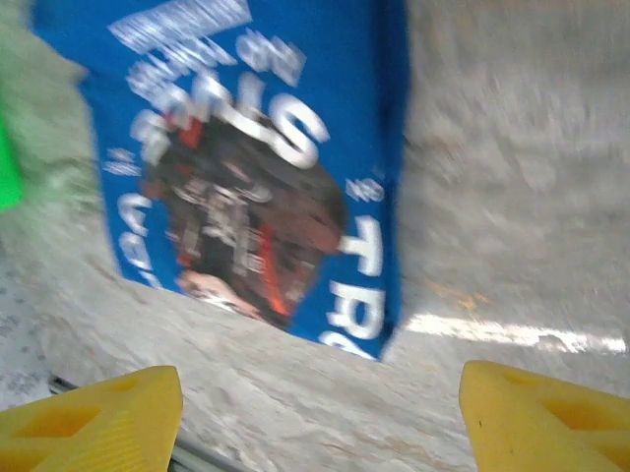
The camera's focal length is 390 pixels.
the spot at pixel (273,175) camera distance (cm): 19.8
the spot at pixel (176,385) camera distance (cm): 9.3
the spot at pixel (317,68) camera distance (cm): 16.5
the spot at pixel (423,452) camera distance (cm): 23.6
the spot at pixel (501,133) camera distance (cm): 16.3
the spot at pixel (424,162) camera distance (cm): 18.6
